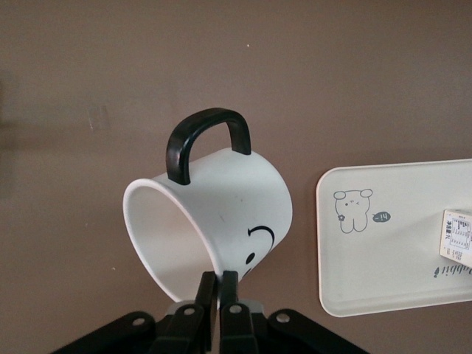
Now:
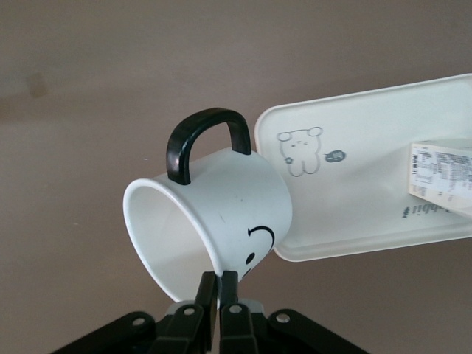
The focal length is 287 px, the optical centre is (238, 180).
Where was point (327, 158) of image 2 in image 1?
[374, 218]
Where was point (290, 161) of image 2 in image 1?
[343, 218]
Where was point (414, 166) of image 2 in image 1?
[448, 231]
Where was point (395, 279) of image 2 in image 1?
[424, 335]
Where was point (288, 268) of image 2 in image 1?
[330, 321]
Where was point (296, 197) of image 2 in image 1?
[344, 252]
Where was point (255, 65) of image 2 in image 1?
[321, 127]
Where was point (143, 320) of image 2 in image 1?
on the gripper
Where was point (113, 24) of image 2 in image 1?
[192, 71]
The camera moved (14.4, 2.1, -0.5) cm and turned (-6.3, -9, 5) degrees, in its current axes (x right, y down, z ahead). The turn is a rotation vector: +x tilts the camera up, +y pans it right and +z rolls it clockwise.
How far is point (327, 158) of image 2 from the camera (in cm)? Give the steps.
Match in image 1: (374, 218)
Lens distortion: small
Without the rotation = (374, 218) rotated by (6.3, 9, -5) degrees = (435, 173)
Parallax in x = 435 - 327 = 108 px
Pixels from centre = 435 - 238 = 197 px
Depth = (focal length × move right - pixels from centre × move ahead) / parallax = (287 × 14.4 - 197 × (-0.5)) / 108 = (4132.8 - (-98.5)) / 108 = 4231.3 / 108 = 39.2 cm
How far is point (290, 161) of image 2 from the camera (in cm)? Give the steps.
Match in image 1: (343, 218)
Lens distortion: small
Without the rotation = (343, 218) rotated by (6.3, 9, -5) degrees = (399, 176)
Parallax in x = 399 - 290 = 109 px
Pixels from centre = 399 - 238 = 161 px
Depth = (focal length × move right - pixels from centre × move ahead) / parallax = (287 × 14.4 - 161 × (-0.5)) / 109 = (4132.8 - (-80.5)) / 109 = 4213.3 / 109 = 38.7 cm
